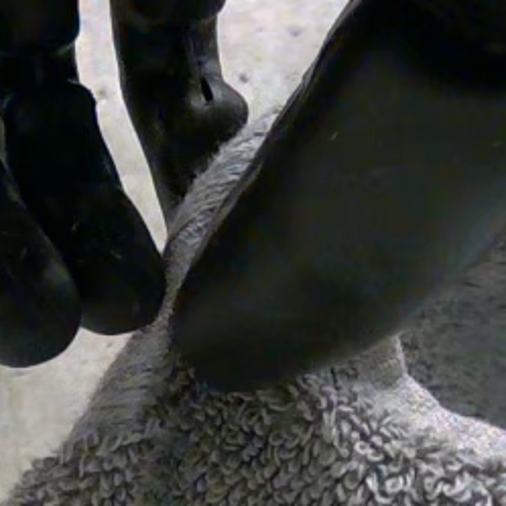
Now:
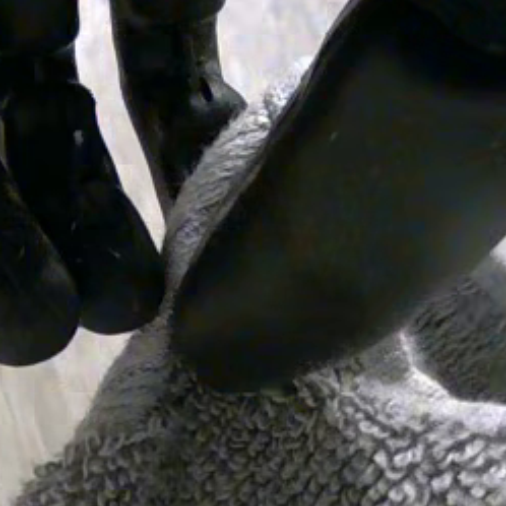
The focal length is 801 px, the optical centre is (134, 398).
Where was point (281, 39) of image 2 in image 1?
out of view
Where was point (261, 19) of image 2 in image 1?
out of view
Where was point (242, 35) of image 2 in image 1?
out of view
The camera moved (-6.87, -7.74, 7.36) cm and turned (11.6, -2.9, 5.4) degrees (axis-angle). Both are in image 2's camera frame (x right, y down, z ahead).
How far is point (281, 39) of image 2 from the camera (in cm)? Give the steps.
Same point in image 1: out of view, so can't triangulate
Depth ≈ 93.5 cm
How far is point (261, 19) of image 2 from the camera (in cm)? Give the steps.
Same point in image 1: out of view, so can't triangulate
Depth ≈ 93.0 cm
